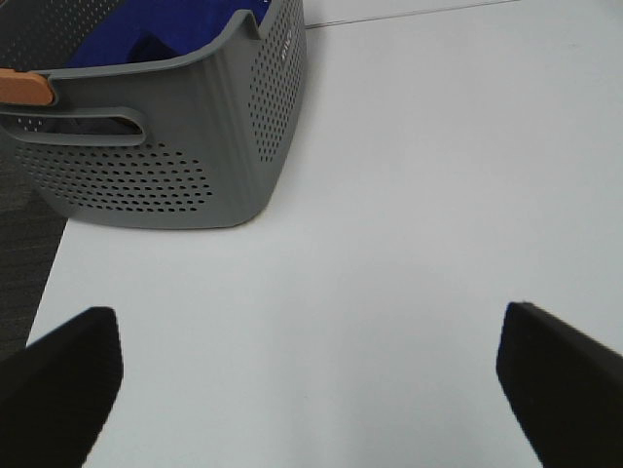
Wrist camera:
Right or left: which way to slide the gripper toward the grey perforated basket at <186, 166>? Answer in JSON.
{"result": "left"}
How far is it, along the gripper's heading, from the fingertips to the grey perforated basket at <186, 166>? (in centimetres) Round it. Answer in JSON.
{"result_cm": 28}
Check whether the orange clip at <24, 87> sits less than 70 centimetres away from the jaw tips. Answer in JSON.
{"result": true}
